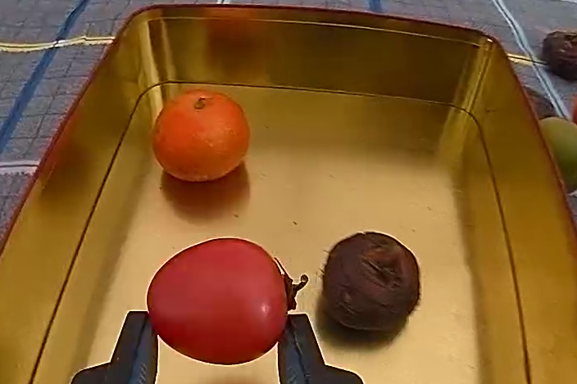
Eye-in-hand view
Comparing how far the toffee tin seen at (543, 169) and the red tomato seen at (218, 300) are from the camera, the nearer is the red tomato.
Between the orange seen at (199, 136) and the brown fruit seen at (370, 294), the object deeper in the scene is the orange.
Between the brown fruit seen at (370, 294) and the red tomato seen at (218, 300), the distance is 7 cm.
